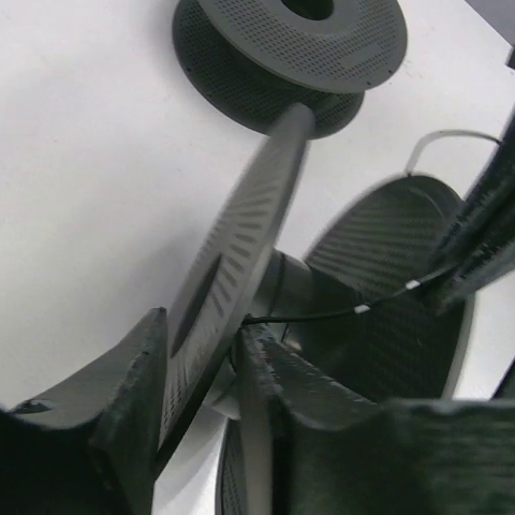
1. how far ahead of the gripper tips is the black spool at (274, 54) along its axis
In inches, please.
10.4
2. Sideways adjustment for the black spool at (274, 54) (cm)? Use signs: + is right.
5.3
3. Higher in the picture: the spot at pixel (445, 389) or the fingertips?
the fingertips
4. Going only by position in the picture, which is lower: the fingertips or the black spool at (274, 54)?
the fingertips
